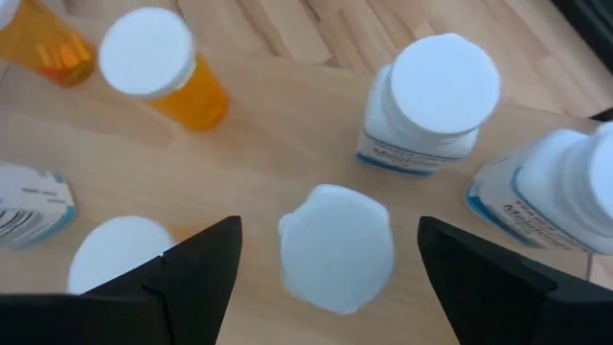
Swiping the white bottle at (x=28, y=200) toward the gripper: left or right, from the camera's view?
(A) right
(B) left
(A) right
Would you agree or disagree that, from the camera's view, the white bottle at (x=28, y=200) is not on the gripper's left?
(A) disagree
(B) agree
(A) disagree
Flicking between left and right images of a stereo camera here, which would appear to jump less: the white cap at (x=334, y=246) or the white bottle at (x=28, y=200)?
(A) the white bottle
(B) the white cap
(A) the white bottle
